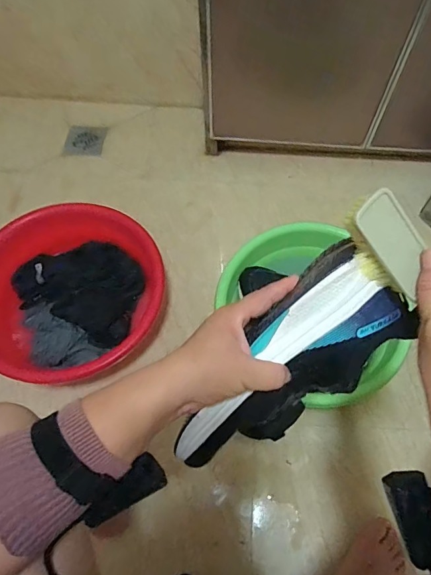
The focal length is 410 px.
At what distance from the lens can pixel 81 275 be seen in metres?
0.908

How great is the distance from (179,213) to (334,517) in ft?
2.456

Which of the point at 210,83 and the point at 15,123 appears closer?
the point at 210,83

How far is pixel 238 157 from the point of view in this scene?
107.8cm

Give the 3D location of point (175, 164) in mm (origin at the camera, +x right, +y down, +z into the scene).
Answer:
(-100, -319, 1104)

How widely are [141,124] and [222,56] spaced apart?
0.381m

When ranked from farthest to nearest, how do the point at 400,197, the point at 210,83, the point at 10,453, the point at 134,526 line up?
the point at 400,197
the point at 210,83
the point at 134,526
the point at 10,453

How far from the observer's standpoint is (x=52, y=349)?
82.3 centimetres

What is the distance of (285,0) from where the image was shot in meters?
0.773

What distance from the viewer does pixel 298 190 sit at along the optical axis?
1.026 meters

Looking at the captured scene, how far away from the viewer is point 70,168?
3.625ft

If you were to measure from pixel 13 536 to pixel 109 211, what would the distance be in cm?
69.5

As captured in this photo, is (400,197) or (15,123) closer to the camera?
(400,197)

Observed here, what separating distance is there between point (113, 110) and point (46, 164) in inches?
9.66

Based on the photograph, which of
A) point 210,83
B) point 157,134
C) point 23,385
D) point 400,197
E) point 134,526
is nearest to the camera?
point 134,526

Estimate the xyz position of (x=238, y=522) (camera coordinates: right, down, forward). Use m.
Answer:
(0.043, 0.428, 0.730)

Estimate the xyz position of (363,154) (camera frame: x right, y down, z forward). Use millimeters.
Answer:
(371, -328, 1016)

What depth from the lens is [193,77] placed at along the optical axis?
1.099 metres

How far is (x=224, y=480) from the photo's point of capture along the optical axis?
0.760 meters

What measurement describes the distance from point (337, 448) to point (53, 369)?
562 millimetres

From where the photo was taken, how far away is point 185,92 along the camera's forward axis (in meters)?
1.153

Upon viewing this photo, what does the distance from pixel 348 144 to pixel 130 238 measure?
1.846ft

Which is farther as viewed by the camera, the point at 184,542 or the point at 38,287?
the point at 38,287
